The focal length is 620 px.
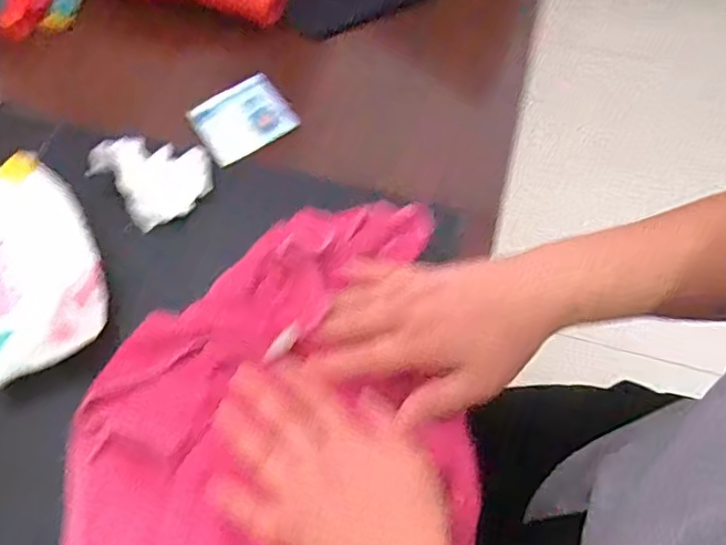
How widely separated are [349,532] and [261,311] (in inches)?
6.20

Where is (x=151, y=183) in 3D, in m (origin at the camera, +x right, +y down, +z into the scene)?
(-0.170, -0.071, 0.486)

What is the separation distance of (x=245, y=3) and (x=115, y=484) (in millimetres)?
448

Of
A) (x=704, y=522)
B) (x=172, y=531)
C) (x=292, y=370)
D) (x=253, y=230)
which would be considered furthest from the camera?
(x=253, y=230)

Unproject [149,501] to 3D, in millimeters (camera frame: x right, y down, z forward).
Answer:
(-134, 144, 385)

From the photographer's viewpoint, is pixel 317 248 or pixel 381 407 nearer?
pixel 381 407

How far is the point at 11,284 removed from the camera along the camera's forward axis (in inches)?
17.38

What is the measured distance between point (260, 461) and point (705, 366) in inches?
18.43

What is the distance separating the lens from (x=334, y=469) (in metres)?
0.395

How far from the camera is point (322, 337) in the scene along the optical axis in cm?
42.8

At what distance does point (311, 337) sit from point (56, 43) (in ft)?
1.351

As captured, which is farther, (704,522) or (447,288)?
(447,288)

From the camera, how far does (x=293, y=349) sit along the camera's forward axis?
425 mm

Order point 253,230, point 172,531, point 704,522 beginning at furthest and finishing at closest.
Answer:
point 253,230 → point 172,531 → point 704,522

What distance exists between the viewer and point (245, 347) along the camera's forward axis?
0.432 meters

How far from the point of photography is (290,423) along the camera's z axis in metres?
0.409

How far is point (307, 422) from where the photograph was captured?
409mm

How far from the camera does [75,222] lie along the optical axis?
0.457 metres

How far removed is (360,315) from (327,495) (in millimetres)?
120

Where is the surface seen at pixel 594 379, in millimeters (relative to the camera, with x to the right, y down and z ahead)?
(246, 114, 671)

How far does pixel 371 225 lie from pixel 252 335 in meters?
0.124

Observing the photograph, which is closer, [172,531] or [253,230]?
[172,531]

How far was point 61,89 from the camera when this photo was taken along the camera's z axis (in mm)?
608
